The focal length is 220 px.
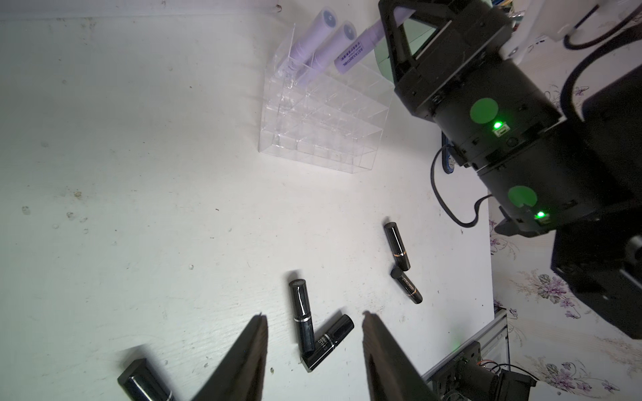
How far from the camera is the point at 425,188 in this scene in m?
0.448

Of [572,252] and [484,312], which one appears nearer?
[572,252]

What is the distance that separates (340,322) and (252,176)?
0.683ft

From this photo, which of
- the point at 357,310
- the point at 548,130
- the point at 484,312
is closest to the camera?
the point at 548,130

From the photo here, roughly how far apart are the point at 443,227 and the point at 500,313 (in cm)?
40.1

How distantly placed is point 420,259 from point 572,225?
28.9cm

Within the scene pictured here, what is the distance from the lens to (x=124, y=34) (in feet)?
0.623

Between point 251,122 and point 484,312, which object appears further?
point 484,312

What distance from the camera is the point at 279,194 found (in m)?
0.266

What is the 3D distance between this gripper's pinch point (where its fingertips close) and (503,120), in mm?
163

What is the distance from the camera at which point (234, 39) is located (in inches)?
9.58

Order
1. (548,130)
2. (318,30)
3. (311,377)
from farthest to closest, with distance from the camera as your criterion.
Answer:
(311,377), (318,30), (548,130)

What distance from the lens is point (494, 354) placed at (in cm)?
60.7

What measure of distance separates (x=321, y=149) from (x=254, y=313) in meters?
0.202

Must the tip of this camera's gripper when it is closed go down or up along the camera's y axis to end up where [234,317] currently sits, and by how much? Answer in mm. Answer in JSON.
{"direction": "down", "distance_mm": 64}

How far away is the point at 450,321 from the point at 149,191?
1.890ft

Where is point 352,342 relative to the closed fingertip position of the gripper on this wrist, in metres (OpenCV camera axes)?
(0.051, 0.143, 0.226)

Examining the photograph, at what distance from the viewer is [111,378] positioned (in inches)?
6.95

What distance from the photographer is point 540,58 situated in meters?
0.622

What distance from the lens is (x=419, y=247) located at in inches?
16.82

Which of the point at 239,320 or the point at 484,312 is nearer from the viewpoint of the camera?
the point at 239,320

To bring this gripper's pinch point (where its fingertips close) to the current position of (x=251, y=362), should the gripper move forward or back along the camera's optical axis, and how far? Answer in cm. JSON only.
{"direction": "back", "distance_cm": 2.4}

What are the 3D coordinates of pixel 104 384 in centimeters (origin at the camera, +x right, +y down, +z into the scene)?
(-16.5, 13.7, 17.5)

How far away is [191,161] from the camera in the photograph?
215mm

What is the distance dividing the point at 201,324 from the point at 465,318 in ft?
1.874

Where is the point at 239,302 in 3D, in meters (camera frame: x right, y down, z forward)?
(-0.080, 0.103, 0.234)

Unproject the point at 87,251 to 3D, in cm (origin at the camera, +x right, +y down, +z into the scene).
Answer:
(-17.5, 3.9, 17.2)
